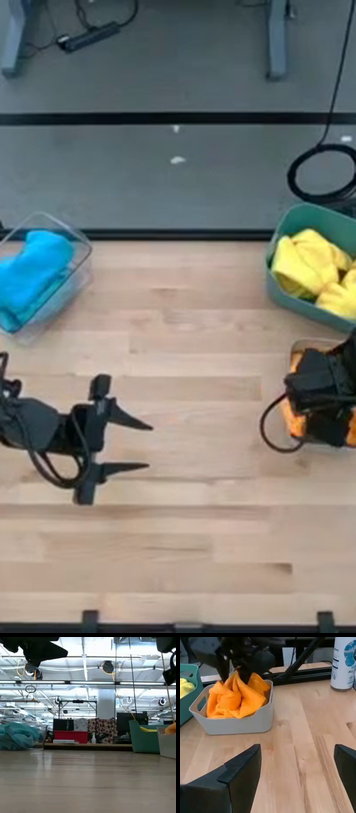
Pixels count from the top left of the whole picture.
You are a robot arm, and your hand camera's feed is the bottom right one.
How far to the left or right of where the gripper is pointing is the small grey basket located at column 239, row 721?
Estimate: 11.7 centimetres to the left.
From the tips of the fingers, how far forward along the approach axis is the fluffy orange cloths located at column 235, row 694?
27.3 centimetres ahead.
What's the forward offset of the small grey basket located at column 239, row 721 from the fingertips along the tool axis?
Looks like 25.5 centimetres.
